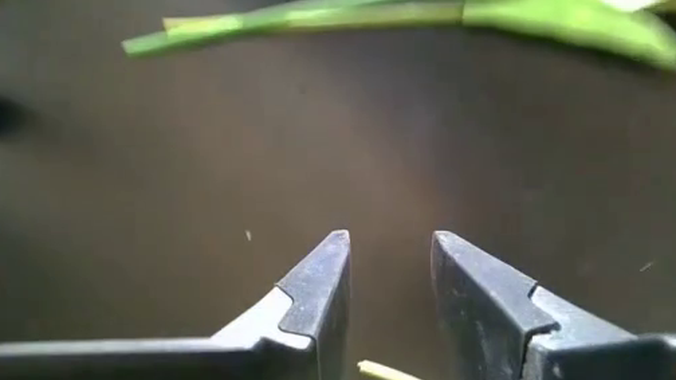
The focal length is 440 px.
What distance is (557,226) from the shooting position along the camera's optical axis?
7.84 inches

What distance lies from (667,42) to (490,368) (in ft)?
0.651

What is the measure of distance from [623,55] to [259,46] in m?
0.194

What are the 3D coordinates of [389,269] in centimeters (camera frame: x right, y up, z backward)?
(2.6, -3.9, -21.8)

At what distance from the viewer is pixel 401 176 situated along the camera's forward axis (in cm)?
22.3

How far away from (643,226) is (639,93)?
0.063m

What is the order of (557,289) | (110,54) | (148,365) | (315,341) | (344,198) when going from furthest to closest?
(110,54), (344,198), (557,289), (315,341), (148,365)

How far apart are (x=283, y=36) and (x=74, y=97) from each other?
0.491 feet

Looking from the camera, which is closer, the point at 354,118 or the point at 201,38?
the point at 354,118

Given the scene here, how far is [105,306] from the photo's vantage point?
0.857 feet

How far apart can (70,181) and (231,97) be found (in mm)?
120

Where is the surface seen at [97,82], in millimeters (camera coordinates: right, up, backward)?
(-157, 70, -289)

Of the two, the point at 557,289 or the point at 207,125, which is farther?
the point at 207,125

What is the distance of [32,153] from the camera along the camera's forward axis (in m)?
0.295

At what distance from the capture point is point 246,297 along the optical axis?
0.237 metres

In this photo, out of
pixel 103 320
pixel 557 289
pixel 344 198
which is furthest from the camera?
pixel 103 320

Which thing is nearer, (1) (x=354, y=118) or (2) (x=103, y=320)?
(1) (x=354, y=118)

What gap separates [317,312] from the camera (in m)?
0.067

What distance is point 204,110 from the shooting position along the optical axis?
0.262 metres

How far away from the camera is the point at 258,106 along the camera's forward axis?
0.252 m

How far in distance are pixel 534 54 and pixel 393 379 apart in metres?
0.175

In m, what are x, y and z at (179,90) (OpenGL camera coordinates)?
(-0.097, 0.061, -0.270)

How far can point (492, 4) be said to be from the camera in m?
0.213
